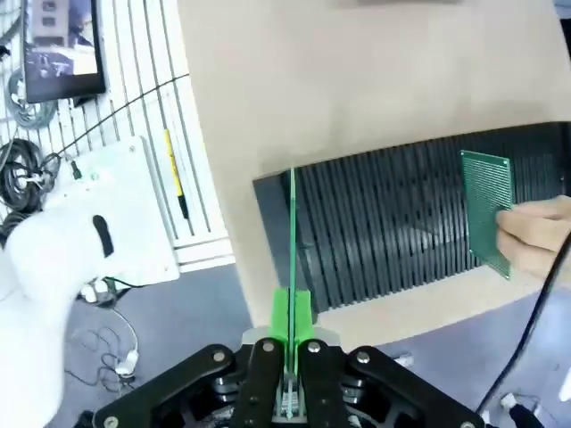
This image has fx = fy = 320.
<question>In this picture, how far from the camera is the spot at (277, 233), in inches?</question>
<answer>about 13.2 inches</answer>
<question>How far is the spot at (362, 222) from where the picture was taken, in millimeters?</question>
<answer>about 360 millimeters</answer>
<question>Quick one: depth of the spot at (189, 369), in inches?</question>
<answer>about 3.6 inches</answer>
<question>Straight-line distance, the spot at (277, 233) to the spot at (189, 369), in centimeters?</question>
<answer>about 24.7 centimeters</answer>
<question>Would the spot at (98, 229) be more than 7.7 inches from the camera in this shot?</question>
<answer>yes</answer>
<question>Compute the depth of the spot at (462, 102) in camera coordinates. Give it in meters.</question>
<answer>about 0.347 meters</answer>
